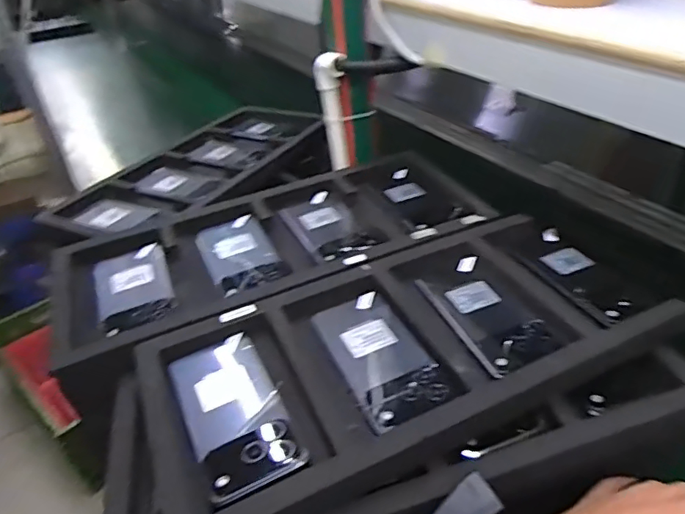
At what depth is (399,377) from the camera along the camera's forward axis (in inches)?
17.98

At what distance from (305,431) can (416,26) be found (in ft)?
1.48

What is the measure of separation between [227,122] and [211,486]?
0.84m

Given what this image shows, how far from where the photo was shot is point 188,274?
61.5cm

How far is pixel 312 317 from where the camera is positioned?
530 mm

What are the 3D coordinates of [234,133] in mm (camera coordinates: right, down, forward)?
(-204, -237, 1069)

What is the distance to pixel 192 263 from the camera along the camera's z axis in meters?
0.63

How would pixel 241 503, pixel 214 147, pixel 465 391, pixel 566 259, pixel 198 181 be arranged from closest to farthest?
pixel 241 503 < pixel 465 391 < pixel 566 259 < pixel 198 181 < pixel 214 147

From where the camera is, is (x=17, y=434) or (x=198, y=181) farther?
(x=17, y=434)

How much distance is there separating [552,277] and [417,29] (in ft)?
1.03

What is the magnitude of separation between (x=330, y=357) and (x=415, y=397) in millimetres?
89

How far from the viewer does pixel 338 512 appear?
0.39 m

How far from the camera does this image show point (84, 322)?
0.58 m

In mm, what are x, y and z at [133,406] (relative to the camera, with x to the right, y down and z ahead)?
(-175, 126, 477)

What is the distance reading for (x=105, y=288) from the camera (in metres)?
0.63

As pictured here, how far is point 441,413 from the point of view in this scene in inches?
16.12

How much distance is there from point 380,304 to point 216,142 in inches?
24.43

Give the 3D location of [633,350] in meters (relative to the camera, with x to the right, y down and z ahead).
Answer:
(0.251, 0.081, 0.452)

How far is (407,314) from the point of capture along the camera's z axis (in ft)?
1.69

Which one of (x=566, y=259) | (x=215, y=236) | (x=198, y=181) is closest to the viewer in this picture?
(x=566, y=259)

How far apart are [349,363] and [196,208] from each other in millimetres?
389

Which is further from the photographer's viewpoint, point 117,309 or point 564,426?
point 117,309

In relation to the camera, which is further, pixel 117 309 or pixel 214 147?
pixel 214 147
